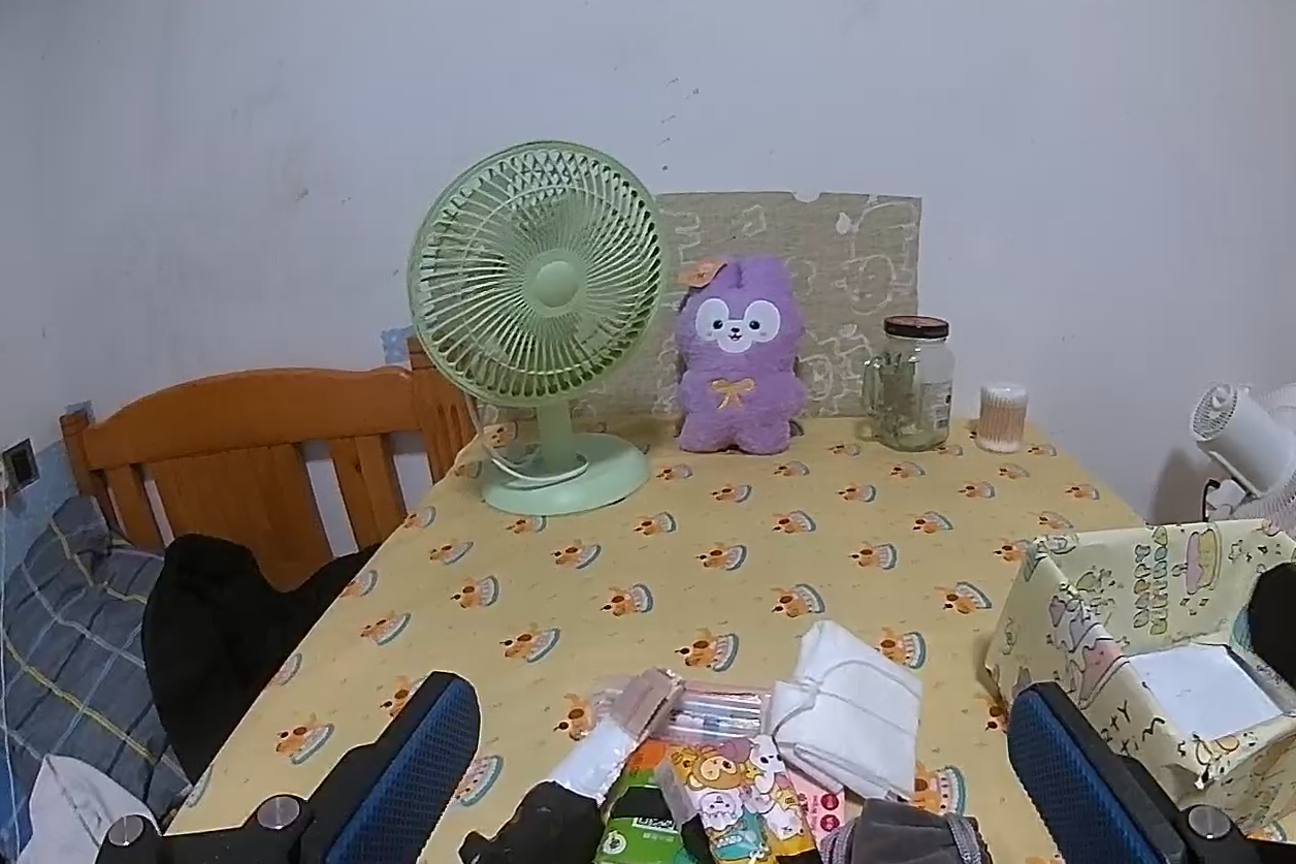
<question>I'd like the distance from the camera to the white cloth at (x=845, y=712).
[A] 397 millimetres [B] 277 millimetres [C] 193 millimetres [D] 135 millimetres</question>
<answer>B</answer>
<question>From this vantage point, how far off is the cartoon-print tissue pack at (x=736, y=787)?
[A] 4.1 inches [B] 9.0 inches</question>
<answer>B</answer>
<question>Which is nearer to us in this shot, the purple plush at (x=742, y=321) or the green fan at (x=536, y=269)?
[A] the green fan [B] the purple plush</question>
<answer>A</answer>
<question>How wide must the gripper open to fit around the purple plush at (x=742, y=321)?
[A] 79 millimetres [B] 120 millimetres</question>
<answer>B</answer>
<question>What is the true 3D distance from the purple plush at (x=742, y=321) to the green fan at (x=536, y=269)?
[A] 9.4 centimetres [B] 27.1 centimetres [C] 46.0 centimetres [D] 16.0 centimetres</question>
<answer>B</answer>
